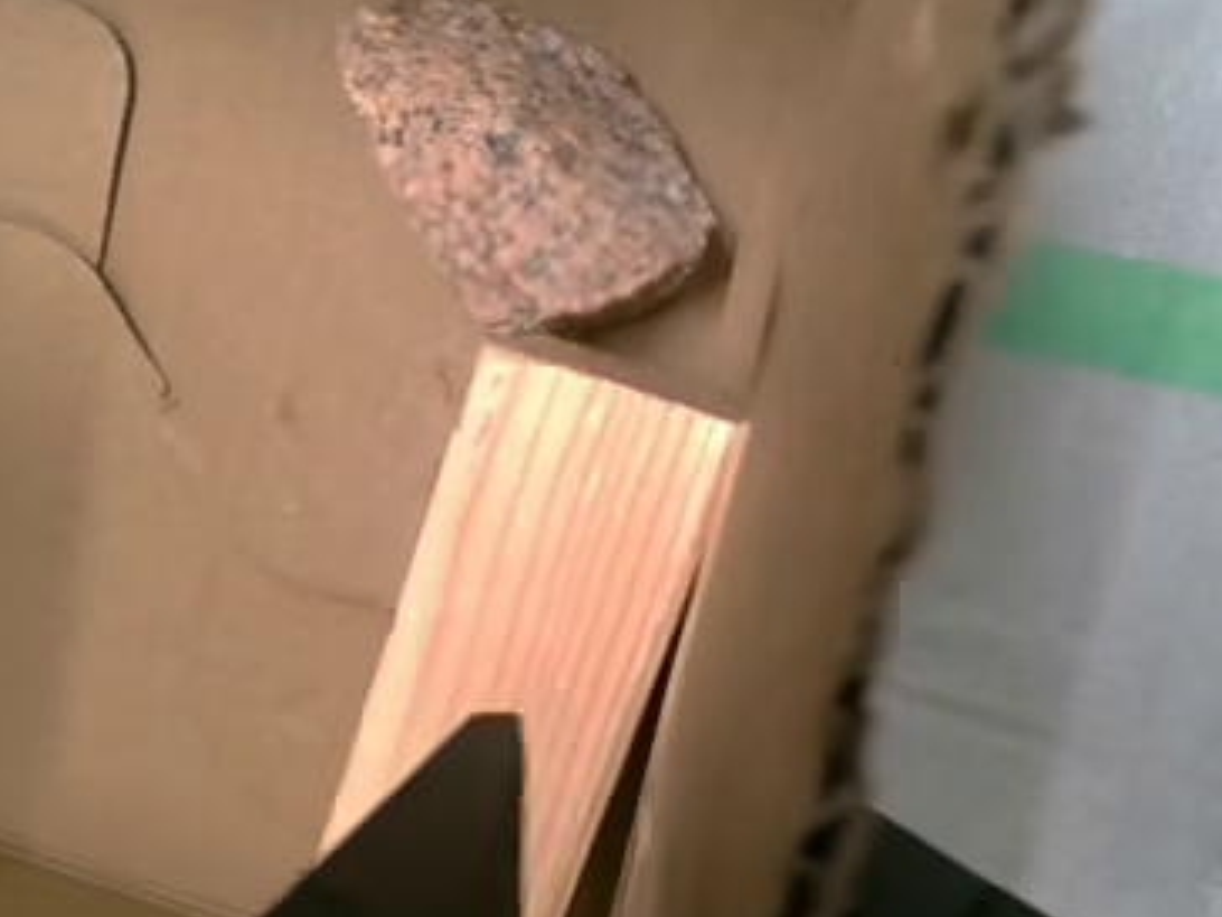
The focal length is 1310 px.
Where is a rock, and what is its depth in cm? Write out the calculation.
Position in the image: (542, 176)
Edge pixels: (412, 215), (630, 83)
Size in the image = sqrt((630 - 412)**2 + (215 - 83)**2) = 255 px
Real size ~ 4.4 cm
Depth = focal length * real size / size in the image = 1310 * 4.4 / 255 = 22.6 cm
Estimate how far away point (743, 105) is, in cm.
22.1
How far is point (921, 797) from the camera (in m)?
0.231
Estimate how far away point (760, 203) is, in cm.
22.2
